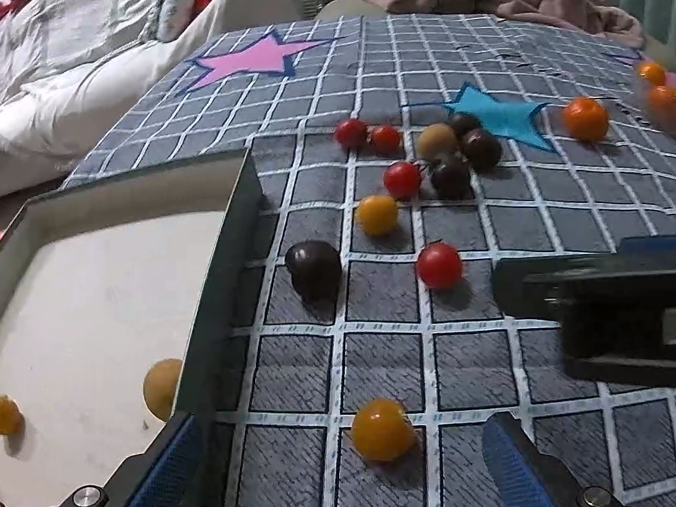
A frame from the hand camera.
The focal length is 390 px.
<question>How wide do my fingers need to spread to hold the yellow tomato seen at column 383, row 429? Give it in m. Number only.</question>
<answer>0.022</answer>
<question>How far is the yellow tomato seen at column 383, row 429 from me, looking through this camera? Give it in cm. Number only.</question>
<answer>13.3</answer>
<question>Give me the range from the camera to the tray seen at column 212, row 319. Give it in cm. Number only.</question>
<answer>16.3</answer>
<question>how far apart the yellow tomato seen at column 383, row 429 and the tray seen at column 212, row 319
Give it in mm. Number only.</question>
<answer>85</answer>
